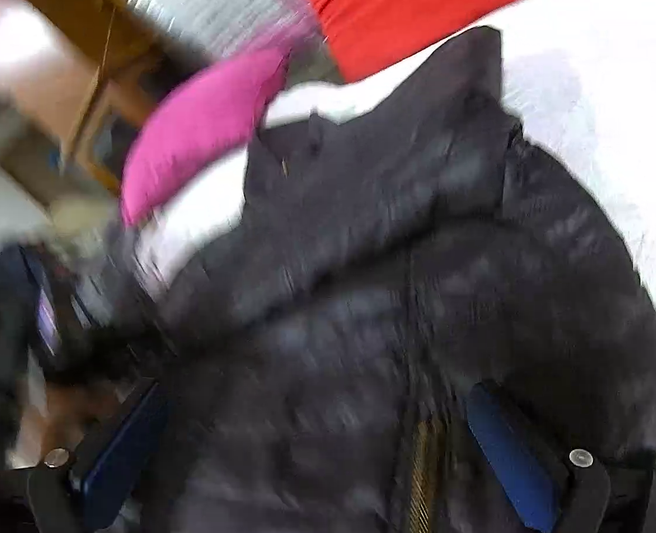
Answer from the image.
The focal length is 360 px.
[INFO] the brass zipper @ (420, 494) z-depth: 10 centimeters.
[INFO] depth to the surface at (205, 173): 58 centimeters.
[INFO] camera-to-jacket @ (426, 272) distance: 16 centimeters.
